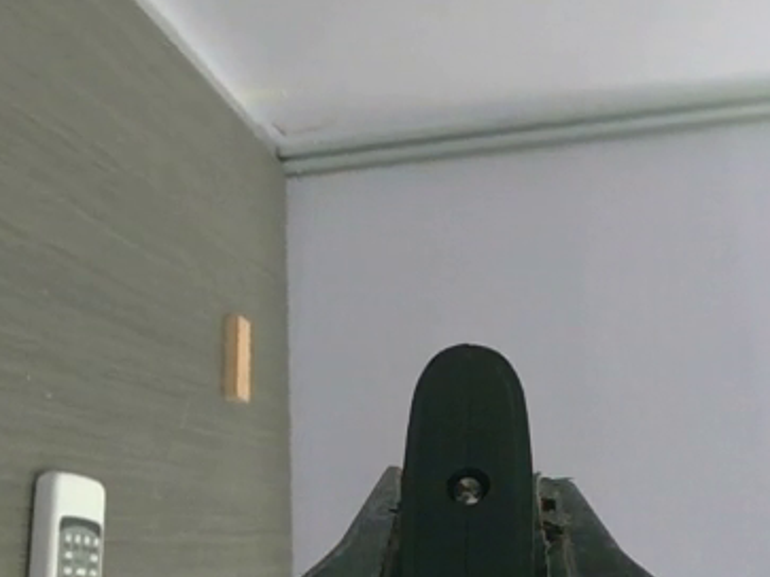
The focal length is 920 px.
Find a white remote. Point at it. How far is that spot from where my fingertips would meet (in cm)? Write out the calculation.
Where the fingertips would meet: pixel (480, 476), depth ≈ 14.9 cm
White remote: pixel (73, 497), depth ≈ 54.8 cm
Forward = object depth − fingertip depth = 54.8 − 14.9 = 39.9 cm
Right of the fingertips ≈ -25.4 cm
Down from the fingertips ≈ 6.3 cm
Distance = √(forward² + right² + down²) = √(39.9² + (-25.4)² + 6.3²) = 47.7 cm
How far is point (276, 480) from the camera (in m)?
0.92
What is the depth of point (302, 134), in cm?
102.2
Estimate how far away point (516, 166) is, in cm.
103.3
